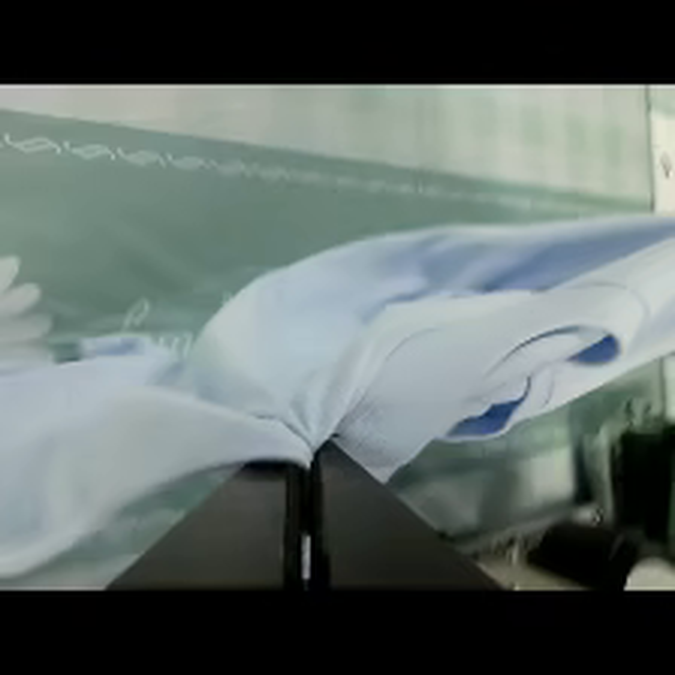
Give me the range from the camera to the surface at 103,308.
A: 0.75 m
B: 0.44 m
B
i need the depth for the surface at 408,209
A: 0.11 m
B: 0.62 m
C: 0.34 m
D: 0.19 m
B
Assess if the surface at 339,224 is at a larger distance from the camera than the surface at 531,468.
A: Yes
B: No
B
